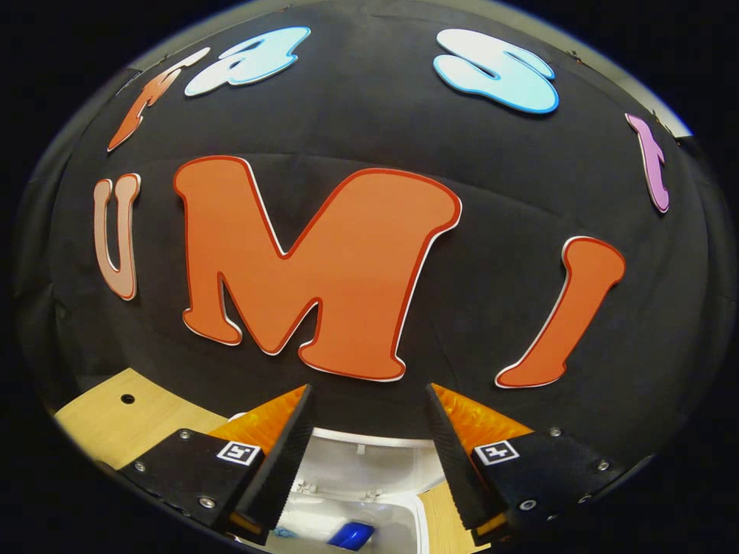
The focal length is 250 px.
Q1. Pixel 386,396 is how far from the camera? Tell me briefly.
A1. 33.4 centimeters.

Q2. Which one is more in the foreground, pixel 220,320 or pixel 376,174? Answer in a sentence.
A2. Pixel 376,174 is closer to the camera.

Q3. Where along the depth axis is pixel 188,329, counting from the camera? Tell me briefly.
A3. Roughly 33.0 centimeters from the viewpoint.

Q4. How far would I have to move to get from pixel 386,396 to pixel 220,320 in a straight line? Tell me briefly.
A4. 28.1 centimeters

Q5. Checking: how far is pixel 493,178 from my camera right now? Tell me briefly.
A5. Depth: 22.9 centimeters.

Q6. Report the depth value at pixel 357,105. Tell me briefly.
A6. Close to 21.5 centimeters.

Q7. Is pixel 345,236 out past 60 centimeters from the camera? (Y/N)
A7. N

